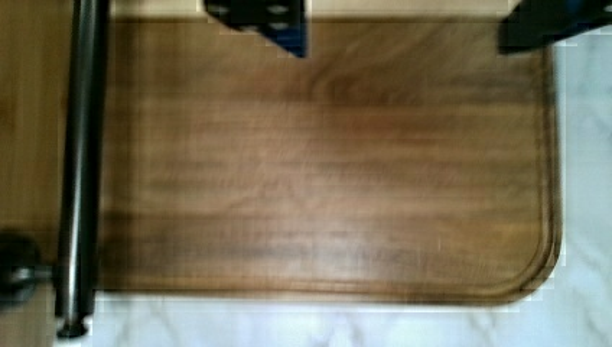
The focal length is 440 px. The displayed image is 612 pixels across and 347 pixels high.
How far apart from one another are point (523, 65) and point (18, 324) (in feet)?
1.30

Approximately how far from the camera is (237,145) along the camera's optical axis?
0.34 metres

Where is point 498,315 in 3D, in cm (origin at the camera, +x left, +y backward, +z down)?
(-13.3, -32.0, 10.5)

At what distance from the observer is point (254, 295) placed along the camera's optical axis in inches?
12.80

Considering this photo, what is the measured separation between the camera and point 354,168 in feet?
1.09

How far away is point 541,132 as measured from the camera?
32.8 centimetres

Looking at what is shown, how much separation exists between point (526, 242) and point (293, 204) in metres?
0.17

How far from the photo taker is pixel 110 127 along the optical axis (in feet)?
1.13

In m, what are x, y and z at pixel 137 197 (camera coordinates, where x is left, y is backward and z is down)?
(0.132, -0.338, 0.022)

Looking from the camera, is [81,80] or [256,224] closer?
[81,80]

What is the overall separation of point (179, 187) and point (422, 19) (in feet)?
0.74

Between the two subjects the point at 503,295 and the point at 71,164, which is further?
the point at 503,295

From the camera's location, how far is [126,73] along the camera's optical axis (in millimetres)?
348

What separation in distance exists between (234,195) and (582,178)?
0.26m

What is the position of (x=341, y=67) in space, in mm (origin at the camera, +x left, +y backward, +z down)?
(-22, -341, -78)

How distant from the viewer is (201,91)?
1.129ft

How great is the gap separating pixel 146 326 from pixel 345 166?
0.629 feet

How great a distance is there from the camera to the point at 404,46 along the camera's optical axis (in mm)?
340

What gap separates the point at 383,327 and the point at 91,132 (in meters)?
0.24

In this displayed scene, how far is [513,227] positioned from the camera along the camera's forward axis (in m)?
0.32
